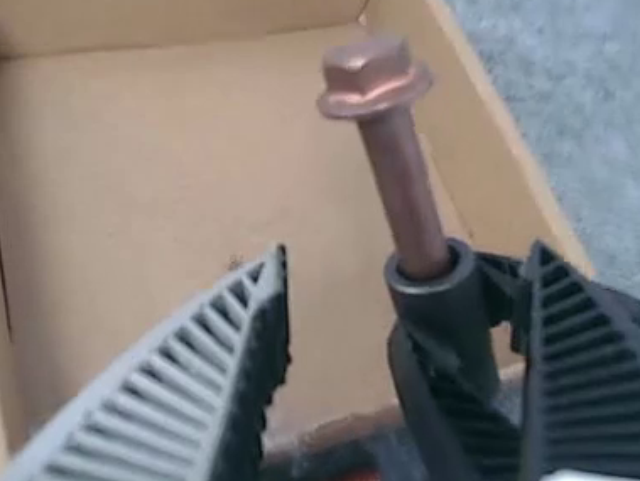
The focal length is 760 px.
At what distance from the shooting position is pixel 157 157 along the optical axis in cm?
24.8

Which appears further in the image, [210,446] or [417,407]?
[417,407]

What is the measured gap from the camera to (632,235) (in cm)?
27.2

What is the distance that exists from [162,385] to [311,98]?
0.616ft

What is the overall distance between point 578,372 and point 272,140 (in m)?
0.176

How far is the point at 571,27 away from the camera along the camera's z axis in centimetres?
32.3

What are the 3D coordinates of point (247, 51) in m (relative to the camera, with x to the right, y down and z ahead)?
(-0.027, -0.069, 0.277)

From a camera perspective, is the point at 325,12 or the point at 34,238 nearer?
the point at 34,238

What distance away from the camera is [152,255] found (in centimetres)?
23.1

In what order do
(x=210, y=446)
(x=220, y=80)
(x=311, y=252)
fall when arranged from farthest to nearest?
(x=220, y=80)
(x=311, y=252)
(x=210, y=446)

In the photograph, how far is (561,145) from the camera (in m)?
0.287

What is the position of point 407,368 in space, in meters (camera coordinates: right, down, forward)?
(0.017, 0.024, 0.144)

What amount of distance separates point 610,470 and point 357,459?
13.7cm

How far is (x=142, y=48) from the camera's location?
0.268m

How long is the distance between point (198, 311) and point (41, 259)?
0.417 ft

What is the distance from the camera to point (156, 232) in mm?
235

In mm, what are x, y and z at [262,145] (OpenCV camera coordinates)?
(-19, -32, 258)

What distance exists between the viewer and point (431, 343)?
148mm

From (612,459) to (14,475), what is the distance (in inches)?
2.55

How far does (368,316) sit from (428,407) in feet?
0.314

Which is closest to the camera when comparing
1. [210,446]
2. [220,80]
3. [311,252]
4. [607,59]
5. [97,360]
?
[210,446]

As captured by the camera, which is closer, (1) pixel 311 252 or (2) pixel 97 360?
(2) pixel 97 360

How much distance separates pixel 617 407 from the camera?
0.091 meters
